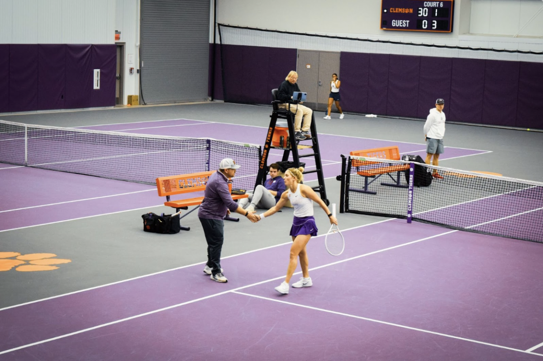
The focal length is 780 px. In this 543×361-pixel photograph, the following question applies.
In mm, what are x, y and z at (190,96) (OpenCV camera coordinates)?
(-4198, -4374, 40625)

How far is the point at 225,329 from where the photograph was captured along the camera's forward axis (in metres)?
9.37

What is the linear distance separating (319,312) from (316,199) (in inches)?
64.4

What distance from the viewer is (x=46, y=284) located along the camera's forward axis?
1092cm

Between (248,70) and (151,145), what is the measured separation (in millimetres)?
15958

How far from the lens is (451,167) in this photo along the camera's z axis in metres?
22.2

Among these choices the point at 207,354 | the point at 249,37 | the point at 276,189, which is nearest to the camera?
the point at 207,354

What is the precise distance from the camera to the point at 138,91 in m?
37.5

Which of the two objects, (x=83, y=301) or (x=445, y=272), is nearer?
(x=83, y=301)

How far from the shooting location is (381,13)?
35.3 m

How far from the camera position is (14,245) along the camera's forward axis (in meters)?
12.9

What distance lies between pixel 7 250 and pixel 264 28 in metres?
28.6

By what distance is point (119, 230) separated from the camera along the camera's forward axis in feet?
46.2

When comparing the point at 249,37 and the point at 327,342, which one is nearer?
the point at 327,342

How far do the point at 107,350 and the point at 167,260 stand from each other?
3.82 metres

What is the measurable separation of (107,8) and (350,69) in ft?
37.7

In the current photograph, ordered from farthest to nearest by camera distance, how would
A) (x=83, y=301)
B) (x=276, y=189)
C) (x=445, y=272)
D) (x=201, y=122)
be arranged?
1. (x=201, y=122)
2. (x=276, y=189)
3. (x=445, y=272)
4. (x=83, y=301)

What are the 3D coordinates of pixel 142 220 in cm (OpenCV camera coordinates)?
(-245, 77, 1488)

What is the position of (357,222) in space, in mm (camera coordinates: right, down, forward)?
(1698, 820, 15398)

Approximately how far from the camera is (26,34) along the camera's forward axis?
31188 mm

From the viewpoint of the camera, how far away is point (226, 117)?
34.1m

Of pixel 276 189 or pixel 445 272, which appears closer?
pixel 445 272

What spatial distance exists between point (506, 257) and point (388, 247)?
1.95m
